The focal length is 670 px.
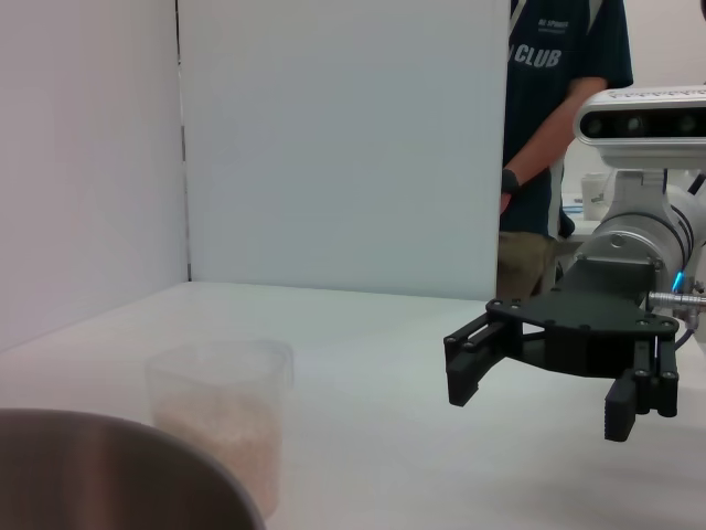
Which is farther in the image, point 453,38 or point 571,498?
point 453,38

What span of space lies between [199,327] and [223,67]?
344 millimetres

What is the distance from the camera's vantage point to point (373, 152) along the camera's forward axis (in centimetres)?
80.0

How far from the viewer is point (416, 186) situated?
79.2 centimetres

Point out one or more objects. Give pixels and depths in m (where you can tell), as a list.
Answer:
- dark shirt (537,92)
- cup (222,424): 0.344 m

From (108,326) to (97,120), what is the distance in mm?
214

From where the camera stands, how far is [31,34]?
0.61 meters

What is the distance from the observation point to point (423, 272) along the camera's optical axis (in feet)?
2.65

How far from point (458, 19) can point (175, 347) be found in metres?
0.46

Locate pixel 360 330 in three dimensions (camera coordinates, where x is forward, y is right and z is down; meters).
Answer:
(0.669, 0.015, 0.063)

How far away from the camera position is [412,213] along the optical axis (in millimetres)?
799

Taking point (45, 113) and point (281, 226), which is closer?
point (45, 113)

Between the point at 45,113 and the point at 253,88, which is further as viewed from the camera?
the point at 253,88

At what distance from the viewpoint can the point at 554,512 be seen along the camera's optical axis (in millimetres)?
344

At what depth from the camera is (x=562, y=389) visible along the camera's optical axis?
515mm

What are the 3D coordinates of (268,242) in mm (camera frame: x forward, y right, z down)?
(857, -98, -33)

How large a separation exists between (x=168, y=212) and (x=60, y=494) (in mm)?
556

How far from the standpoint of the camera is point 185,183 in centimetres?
87.6
